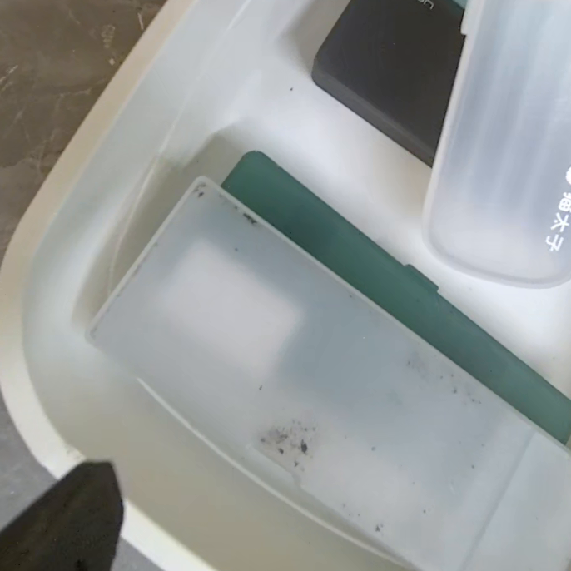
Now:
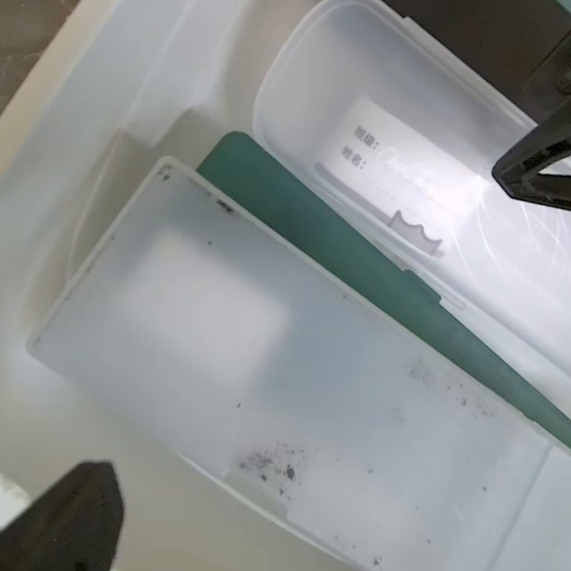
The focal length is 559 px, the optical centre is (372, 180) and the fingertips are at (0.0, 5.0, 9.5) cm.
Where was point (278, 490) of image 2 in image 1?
[293, 462]
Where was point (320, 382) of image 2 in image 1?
[329, 370]
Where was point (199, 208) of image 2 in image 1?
[227, 220]
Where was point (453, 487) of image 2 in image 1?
[445, 464]
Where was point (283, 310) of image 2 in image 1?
[298, 308]
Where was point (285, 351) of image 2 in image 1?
[300, 343]
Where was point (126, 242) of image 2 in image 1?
[166, 248]
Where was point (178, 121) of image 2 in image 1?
[206, 144]
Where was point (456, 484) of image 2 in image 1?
[448, 461]
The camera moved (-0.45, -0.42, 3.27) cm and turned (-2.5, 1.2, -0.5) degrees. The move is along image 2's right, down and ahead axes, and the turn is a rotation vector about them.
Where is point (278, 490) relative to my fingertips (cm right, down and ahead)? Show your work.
Same point in image 1: (293, 462)
Lens distortion: small
Corrected for the turn = (293, 462) rotated by (2.5, -1.2, 0.5) degrees = (280, 432)
Disparity in y = 432 - 490 = -58 px
Pixels from centre = 432 - 180 = 252 px
Depth = (focal length * move down - pixels from centre * move ahead) / disparity = (559 * (-0.42) - 252 * 3.27) / (-58) = (-234.78 - 824.04) / (-58) = -1058.82 / (-58) = 18.3 cm
Right of the camera: about -3.1 cm
Down from the camera: about 9.5 cm
Offset = (right, down, depth) - fingertips = (-3.1, 9.5, 18.3) - (0.0, 5.0, 9.5) = (-3.1, 4.5, 8.8) cm
If I closed now, would that point be between the fingertips? no
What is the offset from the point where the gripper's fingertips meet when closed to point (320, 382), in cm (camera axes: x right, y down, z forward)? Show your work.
Same point in image 1: (329, 370)
Lens distortion: small
Corrected for the turn = (329, 370) rotated by (2.5, -1.2, 0.5) degrees = (316, 343)
Disparity in y = 343 - 382 = -39 px
Pixels from centre = 343 - 180 = 163 px
Depth = (focal length * move down - pixels from centre * move ahead) / disparity = (559 * (-0.42) - 163 * 3.27) / (-39) = (-234.78 - 533.01) / (-39) = -767.79 / (-39) = 19.7 cm
Right of the camera: about -1.8 cm
Down from the camera: about 6.7 cm
Offset = (right, down, depth) - fingertips = (-1.8, 6.7, 19.7) - (0.0, 5.0, 9.5) = (-1.8, 1.7, 10.2) cm
If I closed now, would that point be between the fingertips? no
